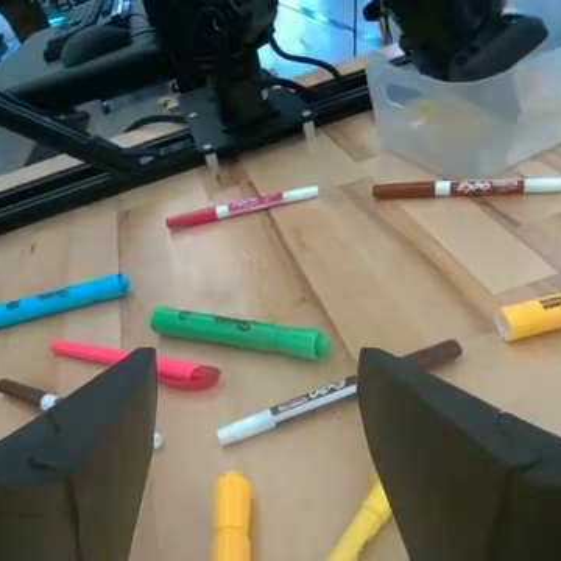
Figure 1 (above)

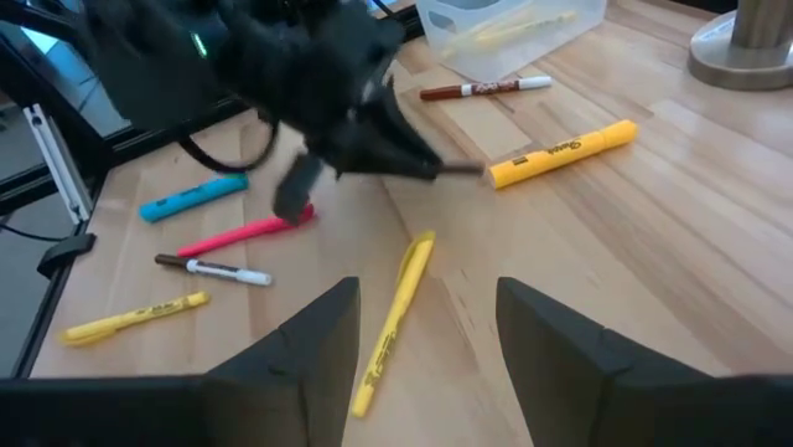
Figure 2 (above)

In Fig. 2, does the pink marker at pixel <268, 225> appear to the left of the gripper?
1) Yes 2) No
1
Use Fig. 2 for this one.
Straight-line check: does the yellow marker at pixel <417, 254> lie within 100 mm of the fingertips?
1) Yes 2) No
2
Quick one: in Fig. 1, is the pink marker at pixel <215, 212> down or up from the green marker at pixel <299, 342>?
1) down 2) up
2
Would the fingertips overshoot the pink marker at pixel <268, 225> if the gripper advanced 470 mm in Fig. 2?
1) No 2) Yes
2
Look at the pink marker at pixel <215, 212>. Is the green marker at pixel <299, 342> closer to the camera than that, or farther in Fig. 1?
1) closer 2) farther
1
